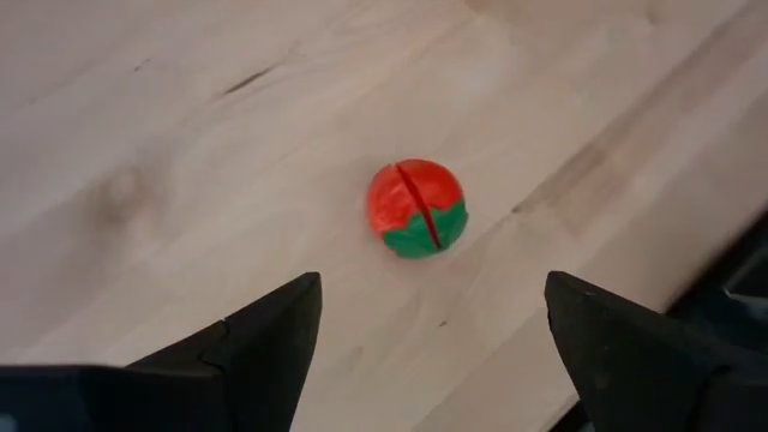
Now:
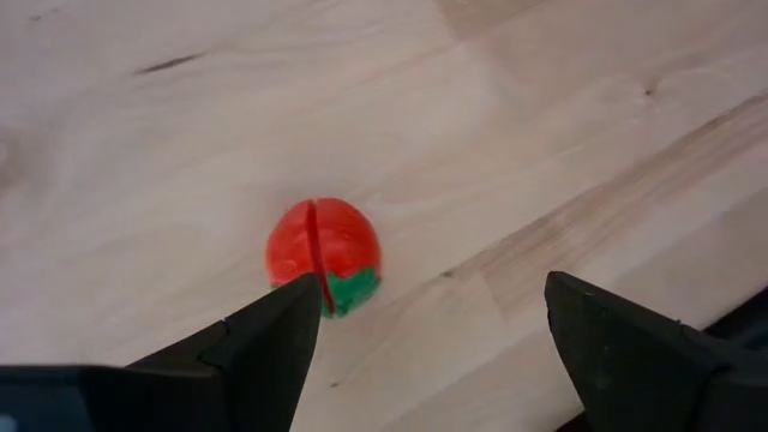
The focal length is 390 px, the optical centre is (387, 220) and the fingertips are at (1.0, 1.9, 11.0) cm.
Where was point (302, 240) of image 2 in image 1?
[401, 189]
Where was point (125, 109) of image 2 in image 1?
[221, 124]
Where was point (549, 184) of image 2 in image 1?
[584, 116]
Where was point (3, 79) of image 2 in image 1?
[121, 122]
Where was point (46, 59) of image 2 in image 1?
[150, 98]
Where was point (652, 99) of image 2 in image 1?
[653, 24]
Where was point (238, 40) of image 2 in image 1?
[300, 48]
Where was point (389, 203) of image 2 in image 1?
[452, 159]
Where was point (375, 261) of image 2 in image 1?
[461, 198]
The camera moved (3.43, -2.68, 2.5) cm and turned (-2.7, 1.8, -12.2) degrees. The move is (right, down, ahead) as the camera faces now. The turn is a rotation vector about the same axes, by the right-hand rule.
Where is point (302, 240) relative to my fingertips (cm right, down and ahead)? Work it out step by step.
Match in image 1: (401, 189)
Lens distortion: small
With the camera's turn undone = (401, 189) rotated by (2.7, -1.8, 12.2) degrees = (397, 173)
Disparity in x = 397 − 302 = 95 px
Pixels from centre = 397 − 387 = 10 px
Depth = (focal length × move right − pixels from centre × move ahead) ÷ disparity = (390 × 3.43 − 10 × 2.5) ÷ 95 = (1337.7 − 25) ÷ 95 = 1312.7 ÷ 95 = 13.8 cm
Right of the camera = (x − centre x) × depth ÷ focal length = (302 − 387) × 13.8 ÷ 390 = -3.0 cm
Down from the camera = (y − centre y) × depth ÷ focal length = (240 − 220) × 13.8 ÷ 390 = 0.7 cm
Offset = (right, down, depth) − fingertips = (-3.0, 0.7, 13.8) − (1.0, 1.9, 11.0) = (-4.0, -1.2, 2.8) cm
Is that point where the fingertips would close? no
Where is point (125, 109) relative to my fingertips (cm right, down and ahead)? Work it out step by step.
Match in image 1: (221, 124)
Lens distortion: small
With the camera's turn undone = (221, 124) rotated by (2.7, -1.8, 12.2) degrees = (231, 68)
Disparity in x = 231 − 125 = 106 px
Pixels from centre = 231 − 387 = -156 px
Depth = (focal length × move right − pixels from centre × move ahead) ÷ disparity = (390 × 3.43 − (-156) × 2.5) ÷ 106 = (1337.7 − (-390)) ÷ 106 = 1727.7 ÷ 106 = 16.3 cm
Right of the camera ≈ -11.1 cm
Down from the camera ≈ -4.7 cm
Offset = (right, down, depth) − fingertips = (-11.1, -4.7, 16.3) − (1.0, 1.9, 11.0) = (-12.1, -6.6, 5.3) cm
Is that point where the fingertips would close? no
